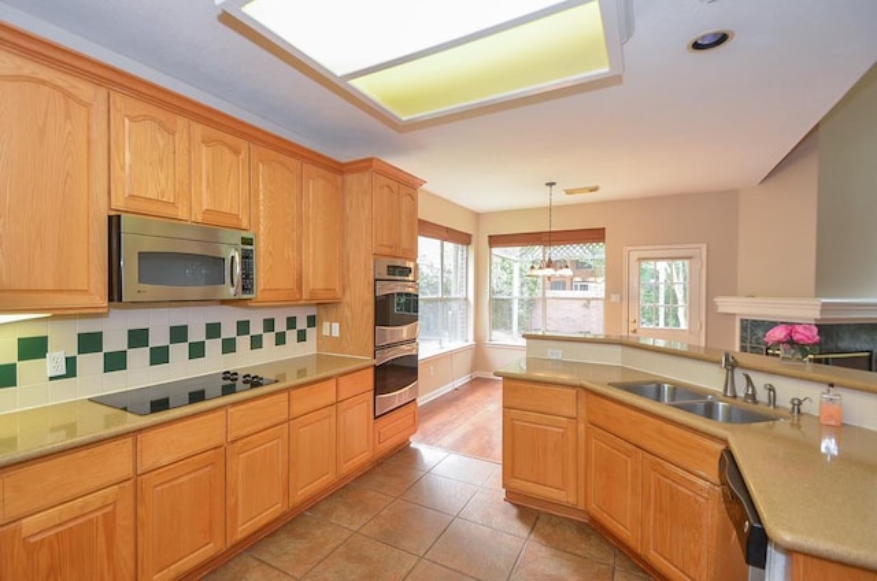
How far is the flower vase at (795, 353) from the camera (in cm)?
205.1
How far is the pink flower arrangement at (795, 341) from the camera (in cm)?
197.6
